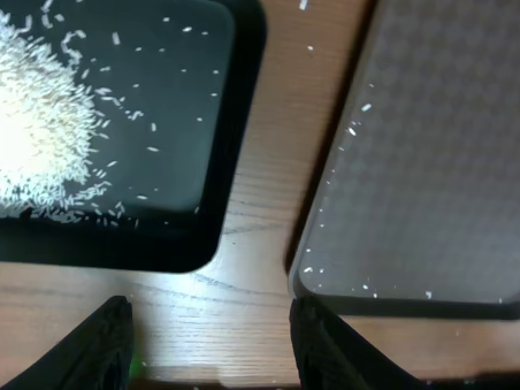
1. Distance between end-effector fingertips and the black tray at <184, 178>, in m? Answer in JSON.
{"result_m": 0.184}
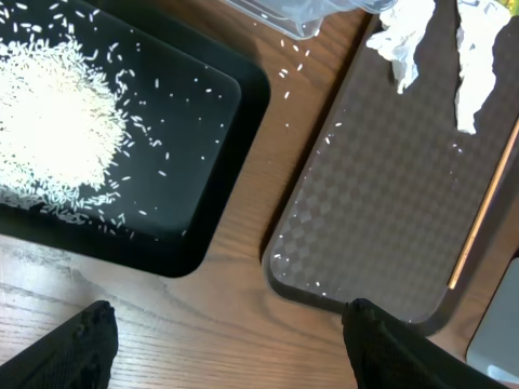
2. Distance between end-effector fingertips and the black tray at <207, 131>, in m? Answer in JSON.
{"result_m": 0.233}
